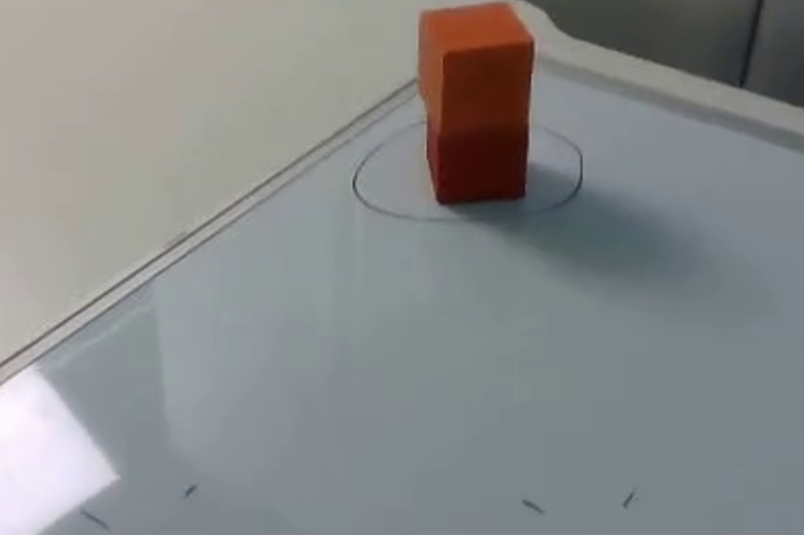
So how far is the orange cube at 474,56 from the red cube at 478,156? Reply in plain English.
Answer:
Around 6.2 centimeters, point to point.
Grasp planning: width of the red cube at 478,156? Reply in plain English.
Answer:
It's about 5.3 centimeters across.
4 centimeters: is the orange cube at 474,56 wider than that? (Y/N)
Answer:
Y
